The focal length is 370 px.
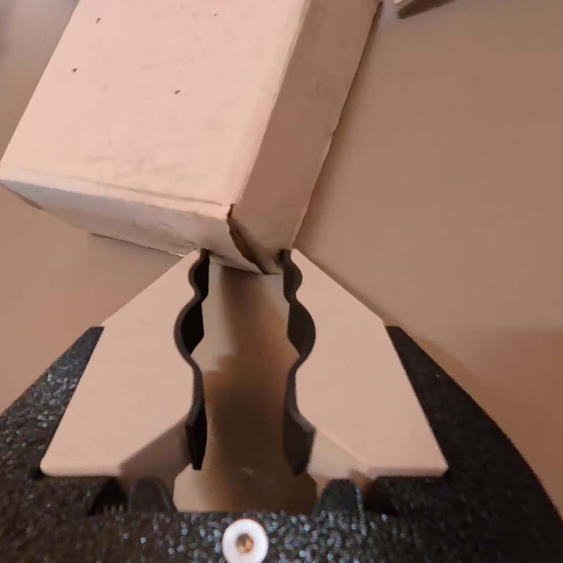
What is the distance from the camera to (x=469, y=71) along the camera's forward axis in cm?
16.8

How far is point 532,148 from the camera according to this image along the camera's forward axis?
0.151m

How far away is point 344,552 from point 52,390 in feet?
0.205

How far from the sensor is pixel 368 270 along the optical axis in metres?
0.150

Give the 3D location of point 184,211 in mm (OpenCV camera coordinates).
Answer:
(-31, -22, 113)

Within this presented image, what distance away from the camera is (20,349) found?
17.4 centimetres

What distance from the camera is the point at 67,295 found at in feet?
0.584

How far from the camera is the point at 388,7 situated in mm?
188

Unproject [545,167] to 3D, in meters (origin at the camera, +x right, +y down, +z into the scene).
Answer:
(0.096, -0.042, 0.148)

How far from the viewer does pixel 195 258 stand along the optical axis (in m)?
0.122

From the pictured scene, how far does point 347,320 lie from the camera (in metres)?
0.100

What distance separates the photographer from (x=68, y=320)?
0.568ft

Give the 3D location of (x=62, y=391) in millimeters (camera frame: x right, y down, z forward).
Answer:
(-46, 23, 72)

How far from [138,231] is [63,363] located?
3.24 inches
